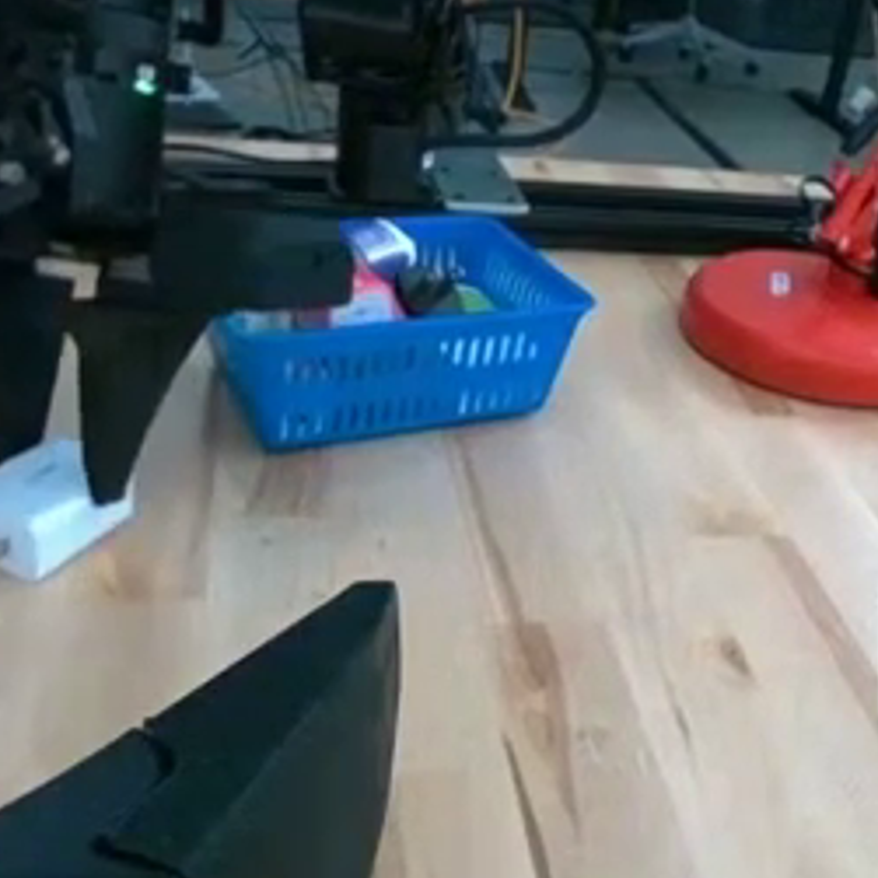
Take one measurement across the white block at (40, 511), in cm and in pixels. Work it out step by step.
Actual size ≈ 3.9 cm
Opposite edges: (14, 458), (65, 562)
Size in pixels = √((65 − 14)² + (562 − 458)²) = 116 px
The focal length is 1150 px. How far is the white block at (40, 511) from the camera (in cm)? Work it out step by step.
Distance from the camera = focal length × actual size ÷ size in pixels = 1150 × 3.9 ÷ 116 = 38.7 cm
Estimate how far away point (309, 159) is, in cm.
71.6
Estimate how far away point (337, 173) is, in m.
0.654
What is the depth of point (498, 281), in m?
0.522
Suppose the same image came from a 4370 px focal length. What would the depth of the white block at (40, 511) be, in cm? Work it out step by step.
Distance from the camera = focal length × actual size ÷ size in pixels = 4370 × 3.9 ÷ 116 = 146.9 cm
